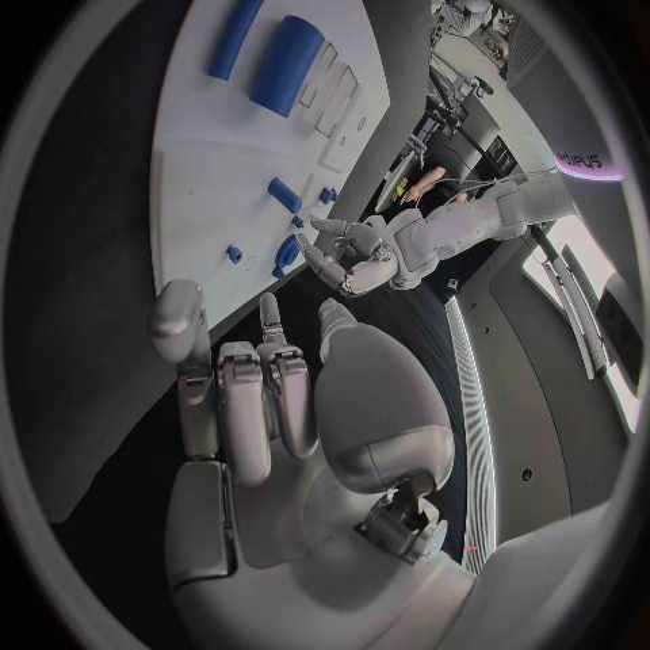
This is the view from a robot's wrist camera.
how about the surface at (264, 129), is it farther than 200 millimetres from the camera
no
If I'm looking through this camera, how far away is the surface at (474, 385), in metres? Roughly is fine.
around 1.44 metres
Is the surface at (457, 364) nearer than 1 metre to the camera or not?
no
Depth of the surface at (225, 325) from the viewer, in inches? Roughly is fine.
around 12 inches
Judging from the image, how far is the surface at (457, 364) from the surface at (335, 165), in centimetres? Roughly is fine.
around 231 centimetres
